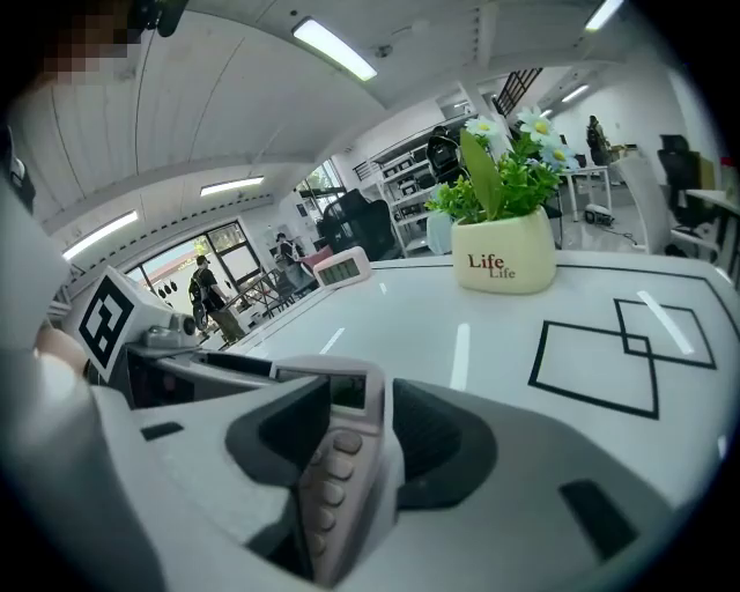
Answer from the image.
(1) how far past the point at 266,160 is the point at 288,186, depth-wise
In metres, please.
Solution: Something like 1.28 meters.
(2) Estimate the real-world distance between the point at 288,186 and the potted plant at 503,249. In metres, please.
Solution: Straight line: 4.76 meters.
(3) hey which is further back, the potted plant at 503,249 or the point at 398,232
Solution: The more distant is the point at 398,232.
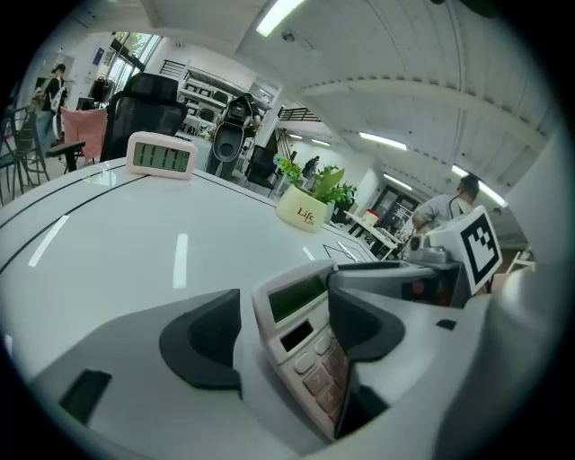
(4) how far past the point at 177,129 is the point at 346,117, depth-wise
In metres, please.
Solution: Something like 2.32 meters.
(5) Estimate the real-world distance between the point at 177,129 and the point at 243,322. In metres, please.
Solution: Straight line: 1.07 meters.
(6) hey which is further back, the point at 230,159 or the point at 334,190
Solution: The more distant is the point at 230,159.
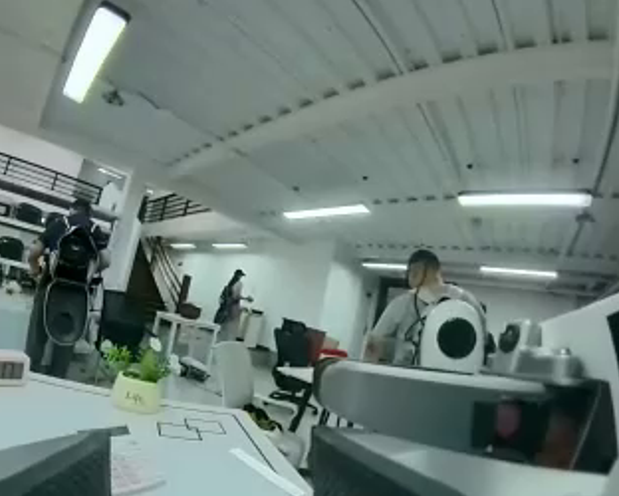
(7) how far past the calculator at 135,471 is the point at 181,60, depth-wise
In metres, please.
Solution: Something like 1.79 meters.
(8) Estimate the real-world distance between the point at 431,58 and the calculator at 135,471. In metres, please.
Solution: Straight line: 2.56 meters.
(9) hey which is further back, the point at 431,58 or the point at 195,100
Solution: The more distant is the point at 195,100.
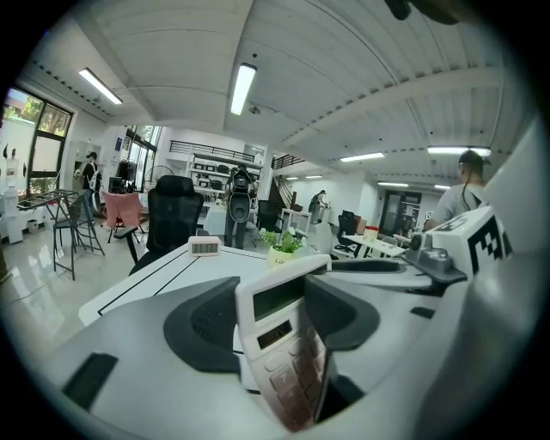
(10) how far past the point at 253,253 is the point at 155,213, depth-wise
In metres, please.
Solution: Something like 0.24 meters.
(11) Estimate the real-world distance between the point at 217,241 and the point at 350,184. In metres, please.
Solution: Straight line: 5.17 meters.
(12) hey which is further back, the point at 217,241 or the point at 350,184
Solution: The more distant is the point at 350,184.
